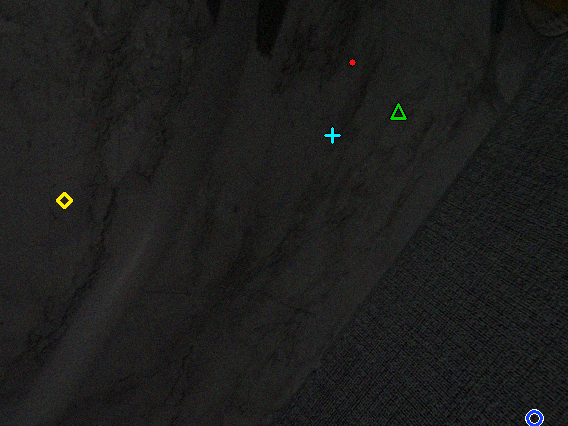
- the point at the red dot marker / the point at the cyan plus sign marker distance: 0.068 m
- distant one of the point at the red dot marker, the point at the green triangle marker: the point at the green triangle marker
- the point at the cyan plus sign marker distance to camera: 0.367 m
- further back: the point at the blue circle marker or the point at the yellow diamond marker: the point at the blue circle marker
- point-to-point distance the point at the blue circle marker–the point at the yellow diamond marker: 0.512 m
